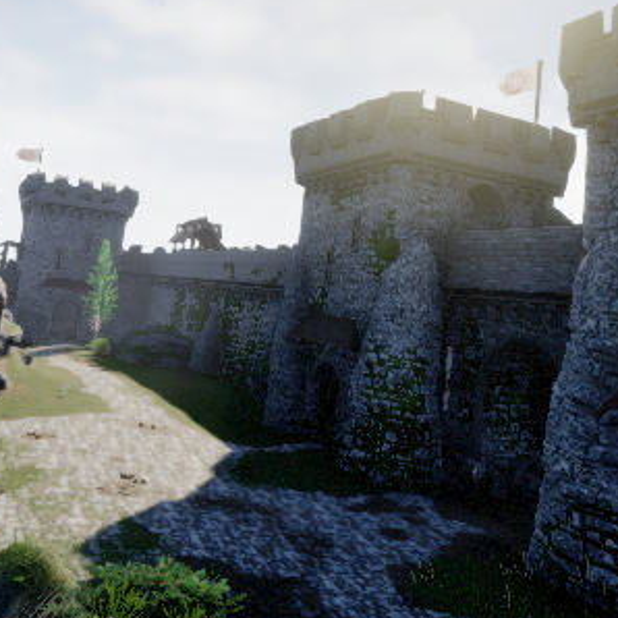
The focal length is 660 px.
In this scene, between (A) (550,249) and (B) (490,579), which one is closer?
(B) (490,579)

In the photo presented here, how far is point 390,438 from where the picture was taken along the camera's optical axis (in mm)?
29158

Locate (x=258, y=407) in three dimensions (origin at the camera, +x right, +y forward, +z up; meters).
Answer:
(-3.16, 42.33, -5.80)

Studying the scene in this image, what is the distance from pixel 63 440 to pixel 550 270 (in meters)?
20.9

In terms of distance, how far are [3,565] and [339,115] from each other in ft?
88.6

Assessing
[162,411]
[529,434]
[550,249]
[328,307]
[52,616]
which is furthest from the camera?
[162,411]

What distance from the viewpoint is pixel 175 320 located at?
6814 centimetres

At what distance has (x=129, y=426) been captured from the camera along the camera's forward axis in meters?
32.7

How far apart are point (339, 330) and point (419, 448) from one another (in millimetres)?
6688

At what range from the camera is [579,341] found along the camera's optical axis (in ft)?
66.9

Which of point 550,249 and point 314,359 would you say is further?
point 314,359

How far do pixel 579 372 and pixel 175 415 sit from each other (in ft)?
74.1

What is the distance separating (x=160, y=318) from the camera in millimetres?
72832

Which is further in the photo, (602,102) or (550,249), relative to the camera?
(550,249)

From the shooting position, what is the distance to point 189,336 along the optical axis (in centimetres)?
6366

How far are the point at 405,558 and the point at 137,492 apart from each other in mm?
8831

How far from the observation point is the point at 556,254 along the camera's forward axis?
1003 inches

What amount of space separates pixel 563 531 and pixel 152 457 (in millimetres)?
15503

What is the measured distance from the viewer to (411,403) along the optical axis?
95.7 ft

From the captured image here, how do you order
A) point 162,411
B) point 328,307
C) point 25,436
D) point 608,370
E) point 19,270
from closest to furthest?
point 608,370 < point 25,436 < point 328,307 < point 162,411 < point 19,270

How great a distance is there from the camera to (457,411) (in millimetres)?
30768

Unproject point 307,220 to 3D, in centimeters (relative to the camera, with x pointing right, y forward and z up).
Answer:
(-7, 3766, 517)

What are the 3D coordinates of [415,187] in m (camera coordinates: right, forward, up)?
(4.94, 30.34, 5.71)
